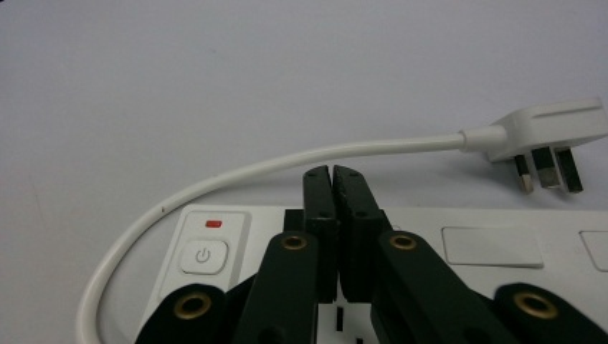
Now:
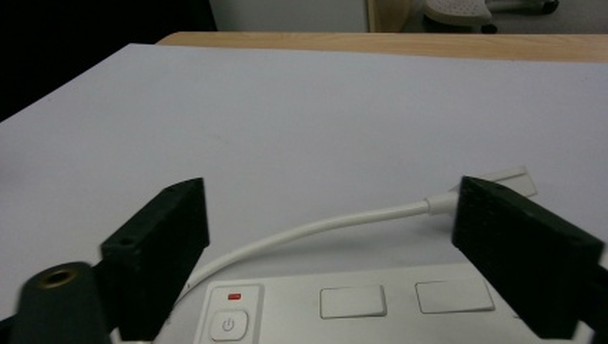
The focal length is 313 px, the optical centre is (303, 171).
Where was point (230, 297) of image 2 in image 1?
[208, 224]
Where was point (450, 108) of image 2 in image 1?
[493, 36]
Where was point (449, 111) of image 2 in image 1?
[491, 40]
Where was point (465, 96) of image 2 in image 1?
[512, 25]
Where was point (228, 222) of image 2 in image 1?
[216, 144]
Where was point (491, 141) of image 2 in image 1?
[539, 77]
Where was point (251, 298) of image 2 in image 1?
[234, 227]
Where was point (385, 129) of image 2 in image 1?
[410, 55]
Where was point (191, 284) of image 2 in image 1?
[166, 208]
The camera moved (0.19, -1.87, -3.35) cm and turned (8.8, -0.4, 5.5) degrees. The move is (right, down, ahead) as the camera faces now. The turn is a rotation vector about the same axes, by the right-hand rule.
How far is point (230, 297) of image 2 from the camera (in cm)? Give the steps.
Same point in image 1: (208, 224)
Lens distortion: small
Without the rotation = (208, 224) rotated by (-8.8, 0.4, -5.5) degrees = (215, 284)
Shift in x = 215 − 230 = -15 px
Pixels from centre = 215 − 303 = -88 px
Depth = (focal length × move right − pixels from centre × move ahead) / shift = (313 × 0.19 − (-88) × (-3.35)) / (-15) = (59.47 − 294.8) / (-15) = -235.33 / (-15) = 15.7 cm
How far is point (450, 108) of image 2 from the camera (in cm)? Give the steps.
Same point in image 1: (493, 36)
Lens distortion: small
Without the rotation = (493, 36) rotated by (-8.8, 0.4, -5.5) degrees = (474, 73)
Shift in y = 73 − 108 = -35 px
Pixels from centre = 73 − 171 = -98 px
Depth = (focal length × move down − pixels from centre × move ahead) / shift = (313 × (-1.87) − (-98) × (-3.35)) / (-35) = (-585.31 − 328.3) / (-35) = -913.61 / (-35) = 26.1 cm
